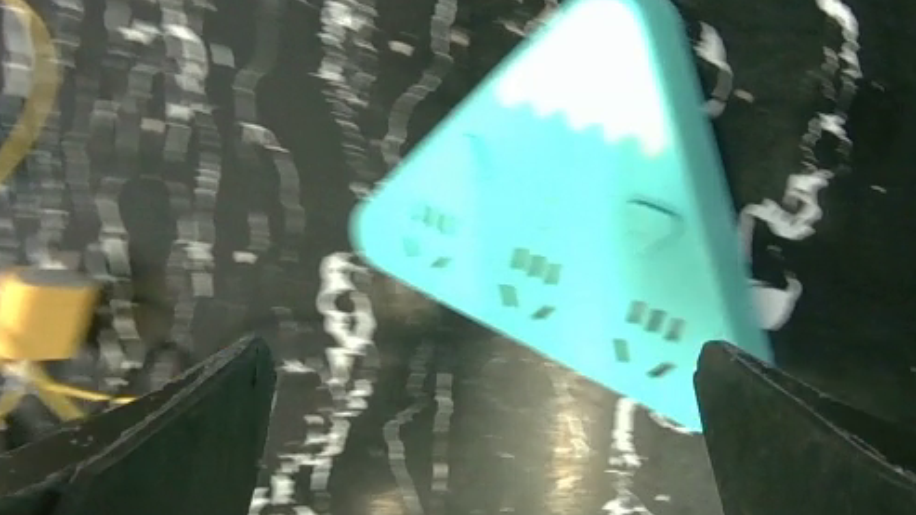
Q: Someone ordered these by distance from the lens, farthest first: the teal triangular socket block at (562, 211), then the yellow block at (41, 307). Is that wrong or correct?
A: wrong
Q: To drag the yellow block at (41, 307) away from the teal triangular socket block at (562, 211), should I pull it rightward in the picture?
A: no
Q: Asked which side of the yellow block at (41, 307) the teal triangular socket block at (562, 211) is on, which answer would be the truth, right or left?
A: right
Q: Making a collage where they overlap and the real depth order is kept, which of the yellow block at (41, 307) or the teal triangular socket block at (562, 211) goes behind?
A: the yellow block
Q: Suppose the image is mirrored top-to-bottom; is the yellow block at (41, 307) then positioned higher in it than the teal triangular socket block at (562, 211)?
A: yes
